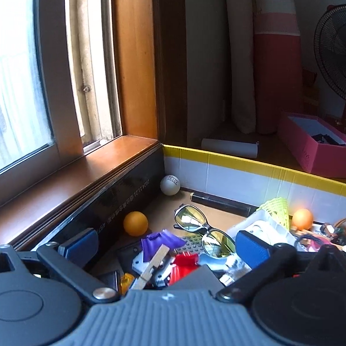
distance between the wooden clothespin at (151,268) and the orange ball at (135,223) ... 9.3 cm
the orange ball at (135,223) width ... 4.1 cm
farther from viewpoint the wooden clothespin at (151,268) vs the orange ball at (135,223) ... The orange ball
